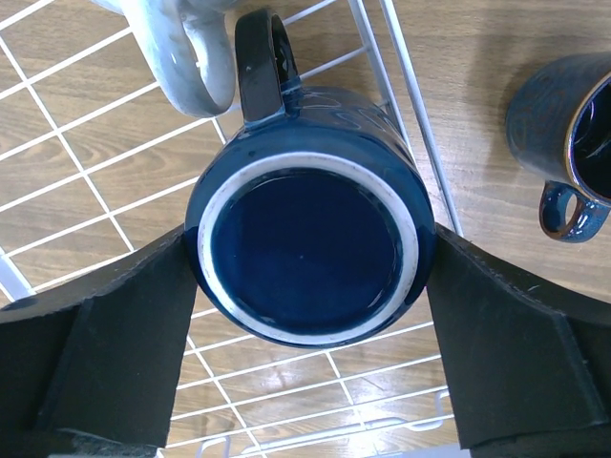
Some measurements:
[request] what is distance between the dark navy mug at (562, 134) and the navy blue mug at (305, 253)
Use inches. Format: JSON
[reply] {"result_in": 5.1}
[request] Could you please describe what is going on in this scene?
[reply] A gripper with dark fingers is positioned around a dark blue mug whose base faces the camera, above a white wire rack. A pale mug is partly visible at the upper left, and another dark mug is at the right. The surface underneath has a wood-grain look.
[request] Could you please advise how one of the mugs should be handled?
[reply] Please hold it firmly but gently and avoid knocking it against anything, as it looks like glazed ceramic that could chip.
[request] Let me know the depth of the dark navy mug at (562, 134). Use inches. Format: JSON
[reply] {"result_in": 6.3}
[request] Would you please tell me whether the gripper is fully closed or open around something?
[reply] Open around a mug, not fully closed.
